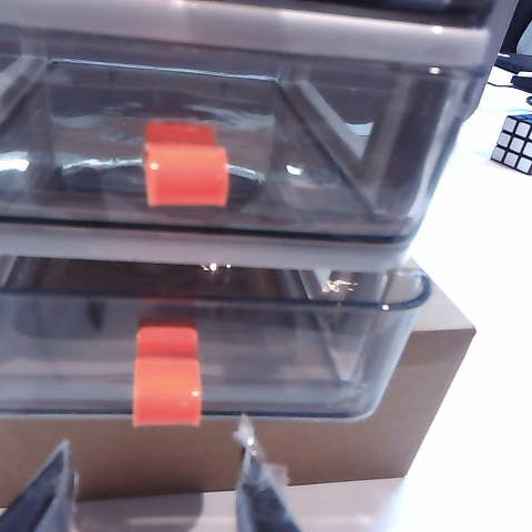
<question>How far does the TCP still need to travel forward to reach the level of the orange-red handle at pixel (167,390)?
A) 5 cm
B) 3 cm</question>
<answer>B</answer>
